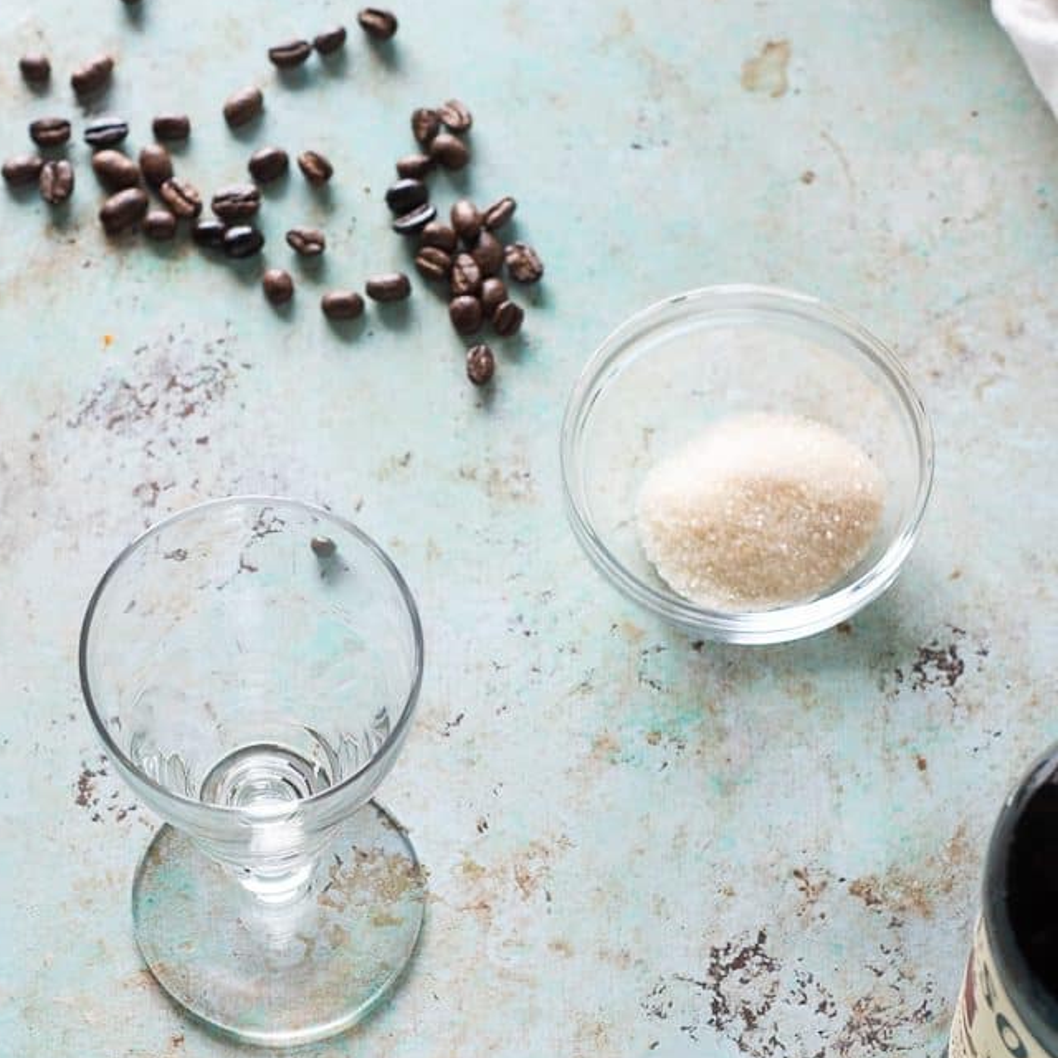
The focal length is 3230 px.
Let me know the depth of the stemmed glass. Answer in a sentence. It's roughly 77.3 cm from the lens.
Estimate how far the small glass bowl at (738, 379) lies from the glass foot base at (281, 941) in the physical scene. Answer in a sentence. They're about 18.7 cm apart.
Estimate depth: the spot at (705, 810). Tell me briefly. 77.9 cm from the camera.
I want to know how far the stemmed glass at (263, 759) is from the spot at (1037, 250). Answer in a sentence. They're about 23.8 cm apart.
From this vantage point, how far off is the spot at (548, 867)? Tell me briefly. Around 77.6 cm.
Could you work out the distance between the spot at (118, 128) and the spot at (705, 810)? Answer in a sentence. I'd say 23.7 cm.
